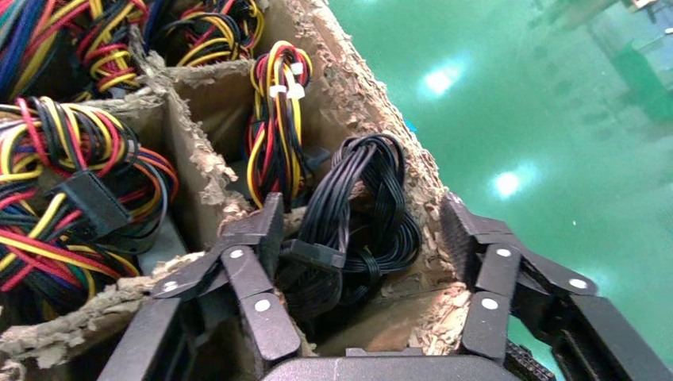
What's the depth to point column 249, row 78? I need it in millimeters.
Answer: 203
Compare point column 399, row 284 with point column 221, row 209: which one is closer to the camera?
Answer: point column 221, row 209
Which has the larger distance to the camera, point column 322, row 78 or point column 446, row 325?
Answer: point column 322, row 78
Judging from the image, how far is point column 270, row 330 from point column 249, row 78? I need it in millimeters.
Answer: 163
What's the z-distance of point column 270, row 330 from the camera? I need it in millimeters.
Answer: 80
